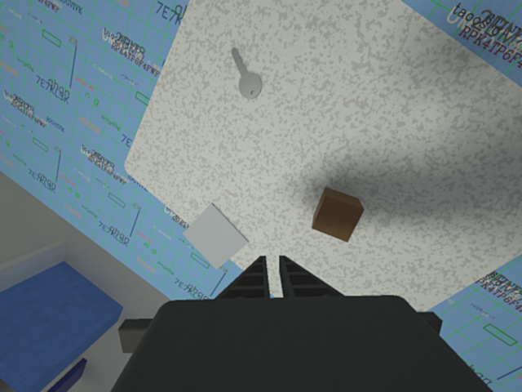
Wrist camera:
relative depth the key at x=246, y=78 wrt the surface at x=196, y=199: -6.4 cm.
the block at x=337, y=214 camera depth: 20.4 cm.
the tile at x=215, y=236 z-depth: 29.3 cm.
